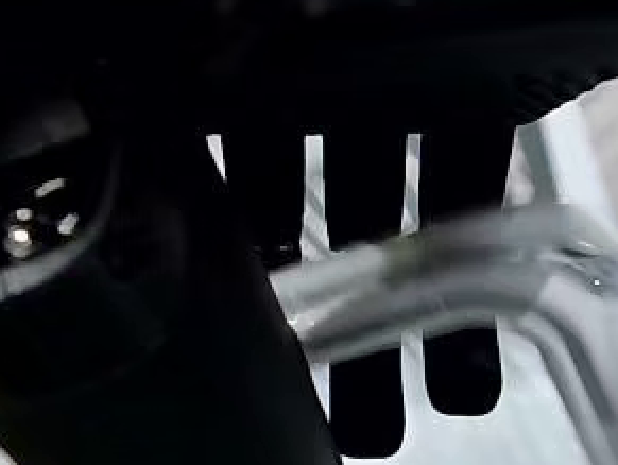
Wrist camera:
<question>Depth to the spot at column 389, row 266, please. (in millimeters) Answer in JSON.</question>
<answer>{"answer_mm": 114}</answer>
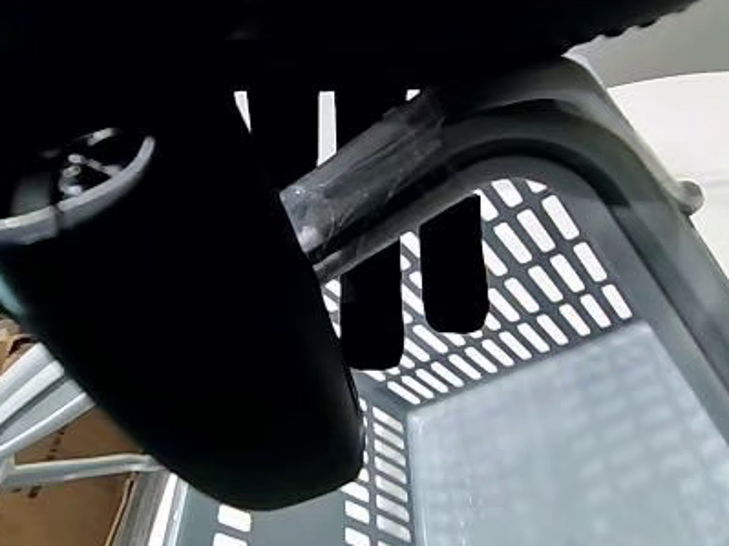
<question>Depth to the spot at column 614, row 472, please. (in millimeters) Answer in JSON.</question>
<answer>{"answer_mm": 371}</answer>
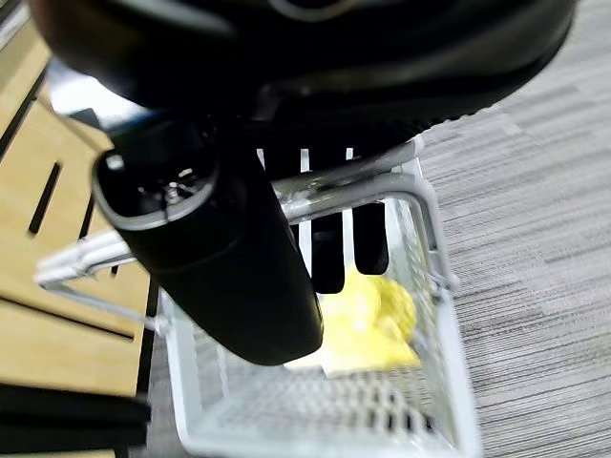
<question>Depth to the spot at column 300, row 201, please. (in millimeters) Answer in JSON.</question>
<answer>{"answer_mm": 102}</answer>
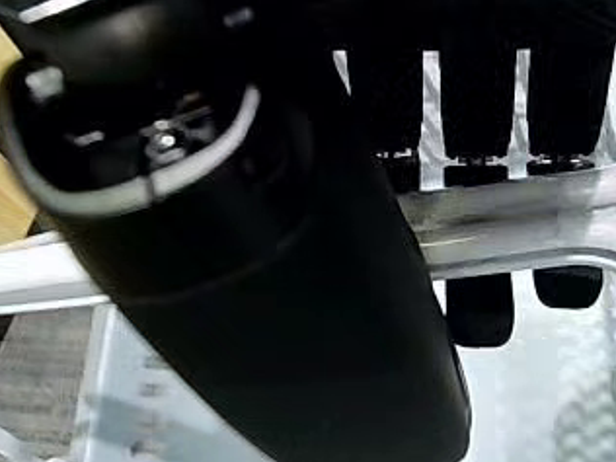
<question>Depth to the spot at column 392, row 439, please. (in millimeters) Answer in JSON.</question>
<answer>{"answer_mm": 89}</answer>
